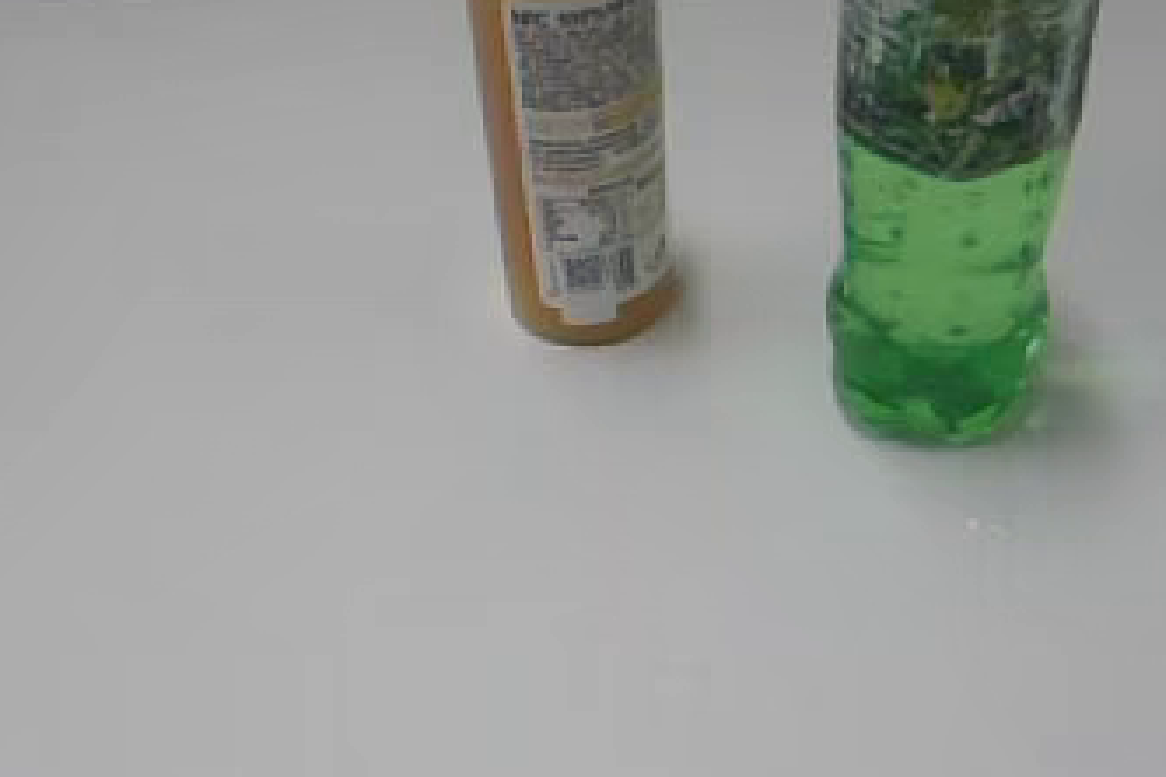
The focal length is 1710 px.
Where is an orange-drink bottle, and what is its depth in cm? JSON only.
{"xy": [572, 92], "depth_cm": 44.8}
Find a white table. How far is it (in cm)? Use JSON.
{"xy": [113, 638], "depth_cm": 44.7}
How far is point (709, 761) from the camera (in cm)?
40.9
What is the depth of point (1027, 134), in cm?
39.1
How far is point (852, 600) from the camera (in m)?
0.439
